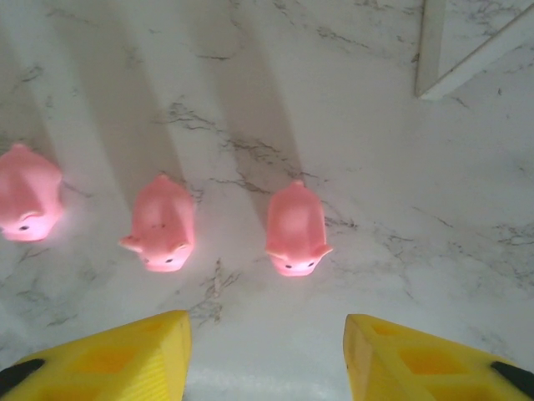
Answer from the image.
Output the position of the pink toy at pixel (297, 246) relative to the camera: x, y, z in centimetres, axes x right, y down, z forward.
1.5, 2.1, 15.7
Where would the pink pig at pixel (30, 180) be in the camera's coordinate system (x right, y down, z forward)? Give x, y, z in centimetres.
-11.6, -1.1, 16.0
